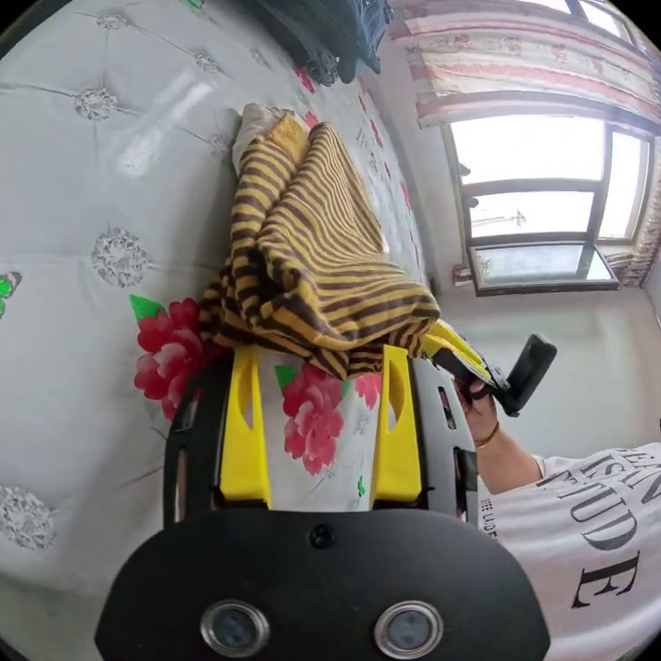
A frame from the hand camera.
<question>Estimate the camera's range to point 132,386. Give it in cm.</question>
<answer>I'd estimate 9.3 cm.</answer>
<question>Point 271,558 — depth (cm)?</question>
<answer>Depth: 3.8 cm.</answer>
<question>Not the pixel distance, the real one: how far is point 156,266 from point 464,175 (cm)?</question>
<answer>Around 218.9 cm, point to point.</answer>
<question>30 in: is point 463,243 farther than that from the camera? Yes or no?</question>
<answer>yes</answer>
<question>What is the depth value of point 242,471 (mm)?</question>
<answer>63 mm, roughly.</answer>
